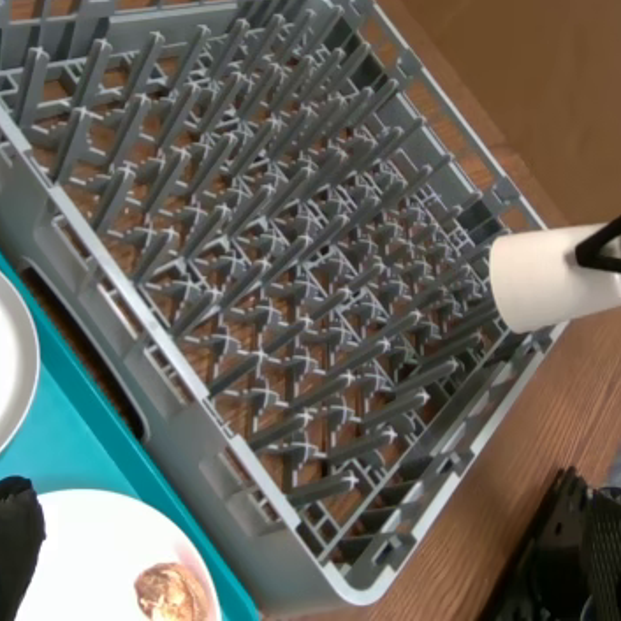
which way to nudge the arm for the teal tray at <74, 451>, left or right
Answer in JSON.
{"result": "left"}
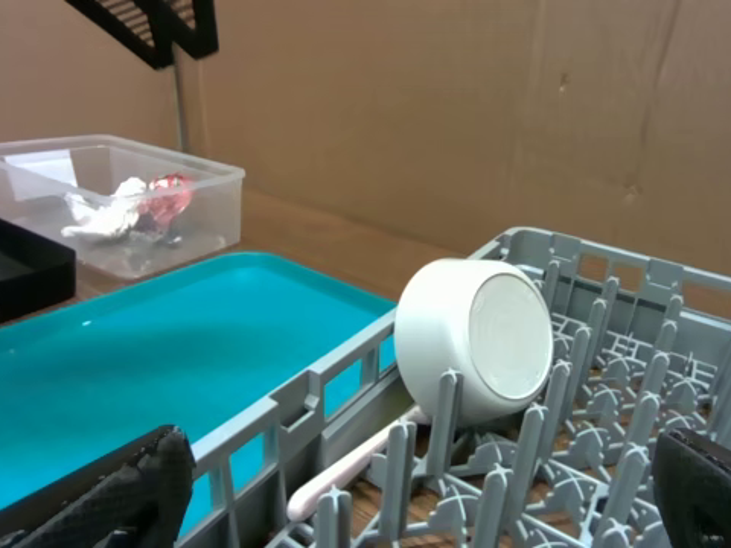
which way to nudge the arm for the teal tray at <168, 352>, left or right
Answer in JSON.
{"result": "left"}
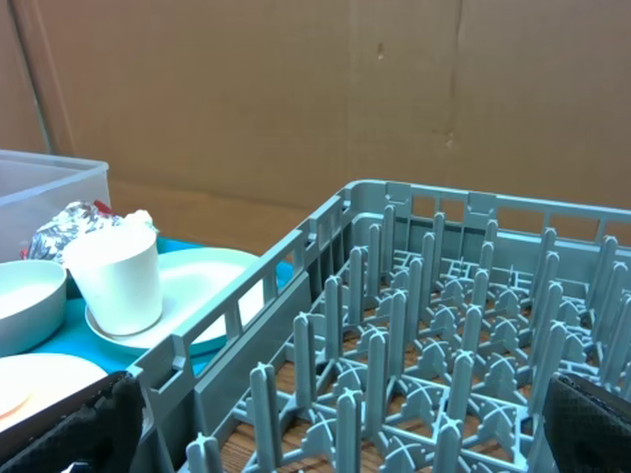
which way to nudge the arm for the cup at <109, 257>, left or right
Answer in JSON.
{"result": "left"}
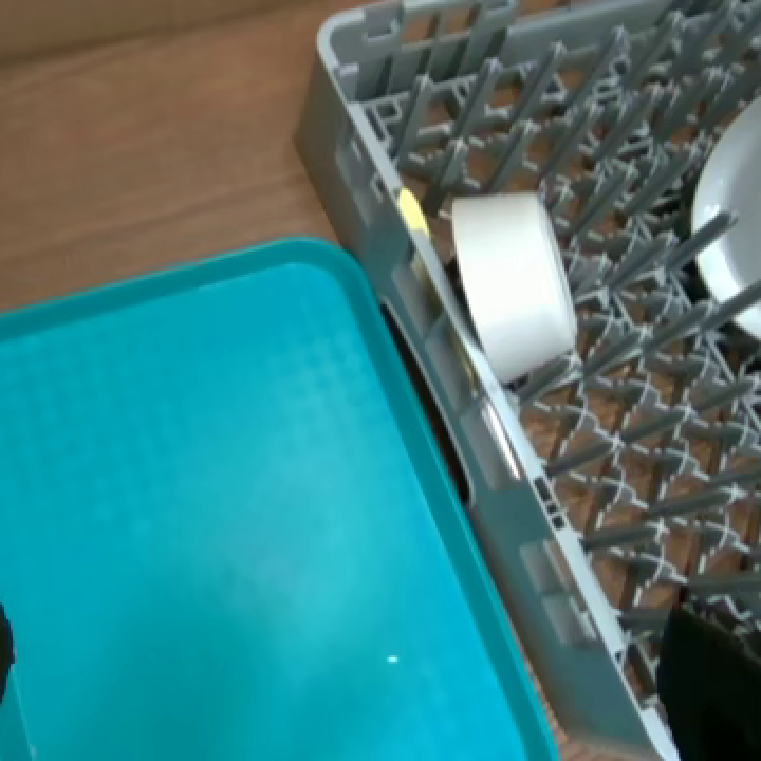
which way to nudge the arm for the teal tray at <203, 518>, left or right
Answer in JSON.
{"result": "left"}
